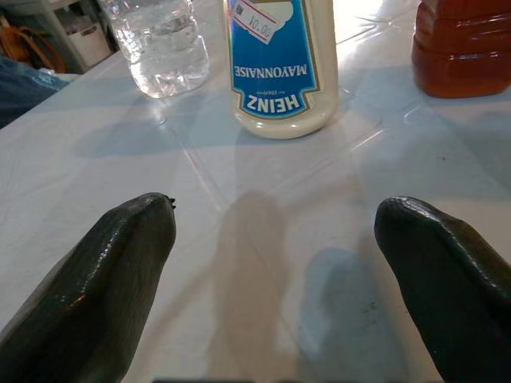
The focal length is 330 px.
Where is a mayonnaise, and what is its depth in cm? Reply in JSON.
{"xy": [279, 64], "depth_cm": 15.1}
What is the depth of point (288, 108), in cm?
16.7
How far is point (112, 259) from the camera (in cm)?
6.5
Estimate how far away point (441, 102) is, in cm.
18.3
